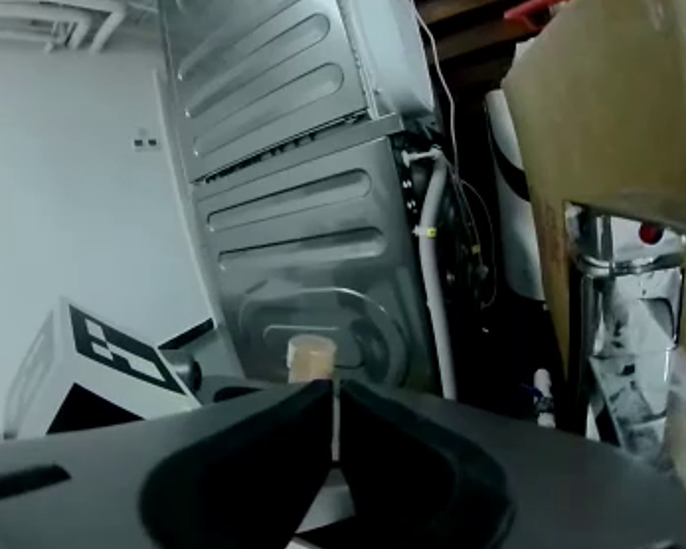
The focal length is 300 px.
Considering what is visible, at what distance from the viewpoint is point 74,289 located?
144.1cm

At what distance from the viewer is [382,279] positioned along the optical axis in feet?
1.589

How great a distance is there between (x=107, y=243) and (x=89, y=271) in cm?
21.1

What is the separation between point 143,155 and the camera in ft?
5.790

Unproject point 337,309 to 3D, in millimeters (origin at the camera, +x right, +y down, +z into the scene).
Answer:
(-11, 63, 544)

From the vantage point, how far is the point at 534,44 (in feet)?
0.695

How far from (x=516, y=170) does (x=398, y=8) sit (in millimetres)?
695

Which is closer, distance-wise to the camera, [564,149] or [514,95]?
[564,149]

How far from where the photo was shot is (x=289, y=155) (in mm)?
479

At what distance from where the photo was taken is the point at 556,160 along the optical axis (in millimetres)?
258

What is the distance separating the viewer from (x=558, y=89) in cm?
19.5

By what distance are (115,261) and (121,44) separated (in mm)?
1621

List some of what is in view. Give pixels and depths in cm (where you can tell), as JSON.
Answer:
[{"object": "chrome faucet", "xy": [619, 320]}, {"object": "cork", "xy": [315, 356], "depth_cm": 18.3}]

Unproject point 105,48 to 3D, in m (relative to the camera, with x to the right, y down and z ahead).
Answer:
(-1.710, -1.554, 1.402)

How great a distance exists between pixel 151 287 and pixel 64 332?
2.159m

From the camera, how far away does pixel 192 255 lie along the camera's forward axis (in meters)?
2.133

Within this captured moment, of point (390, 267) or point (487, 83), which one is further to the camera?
point (487, 83)

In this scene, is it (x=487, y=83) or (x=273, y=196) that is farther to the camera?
(x=487, y=83)
